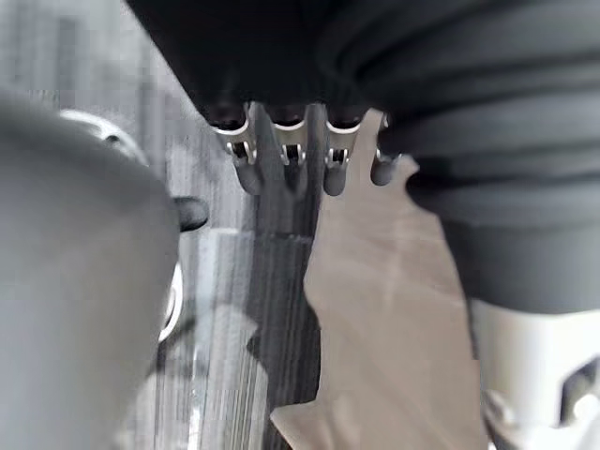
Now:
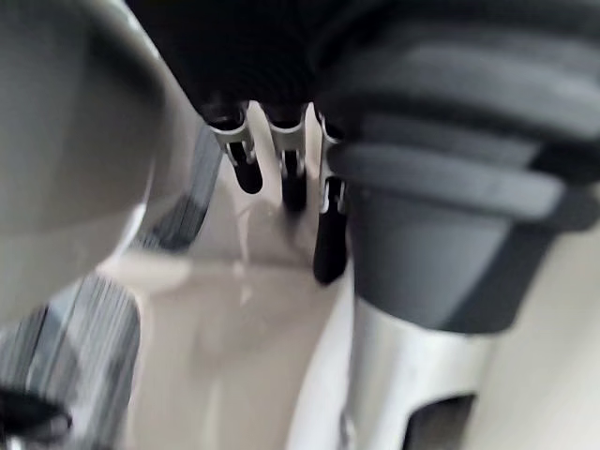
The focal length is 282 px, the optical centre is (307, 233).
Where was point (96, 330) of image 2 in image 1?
[234, 299]
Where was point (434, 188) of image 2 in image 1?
moved
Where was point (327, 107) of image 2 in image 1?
on the gripper
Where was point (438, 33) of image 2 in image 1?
on the gripper
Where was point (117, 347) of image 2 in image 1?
[253, 310]
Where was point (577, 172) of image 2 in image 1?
on the gripper
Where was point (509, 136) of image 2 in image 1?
on the gripper
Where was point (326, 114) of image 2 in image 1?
on the gripper
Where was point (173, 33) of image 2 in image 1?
on the gripper
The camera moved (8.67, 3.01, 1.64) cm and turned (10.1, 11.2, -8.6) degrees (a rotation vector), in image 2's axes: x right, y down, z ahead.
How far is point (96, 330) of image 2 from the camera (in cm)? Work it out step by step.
Same point in image 1: (234, 299)
Lens distortion: small
Without the rotation = (234, 299) rotated by (-10.1, -11.2, 8.6) degrees = (150, 344)
Disparity in x = 150 - 96 = 54 px
Pixels from centre = 150 - 307 = -157 px
Depth = (focal length * move right - pixels from centre * move ahead) / disparity = (282 * 8.67 - (-157) * 1.64) / 54 = (2444.94 - (-257.48)) / 54 = 2702.42 / 54 = 50.0 cm
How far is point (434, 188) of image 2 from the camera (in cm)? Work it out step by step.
Same point in image 1: it moved, so can't triangulate
Depth by eye ~ 5.2 cm
